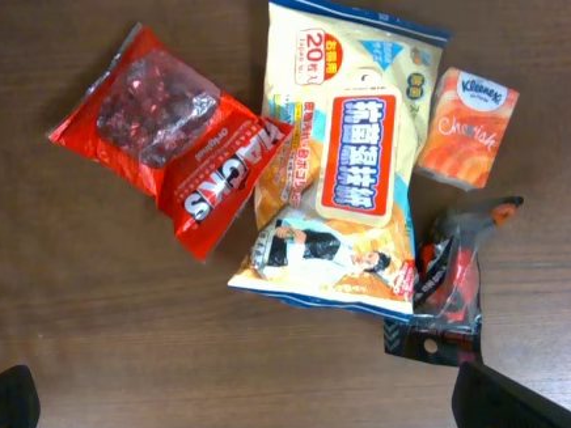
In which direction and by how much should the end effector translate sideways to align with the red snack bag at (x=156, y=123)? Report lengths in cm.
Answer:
Left 6.4 centimetres.
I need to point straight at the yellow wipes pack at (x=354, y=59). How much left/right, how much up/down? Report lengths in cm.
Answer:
Right 7.4 centimetres; up 5.3 centimetres.
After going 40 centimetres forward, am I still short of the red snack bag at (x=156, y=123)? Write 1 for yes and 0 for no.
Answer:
0
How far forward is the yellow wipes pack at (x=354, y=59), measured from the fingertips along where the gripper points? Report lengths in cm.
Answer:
~24.9 centimetres.
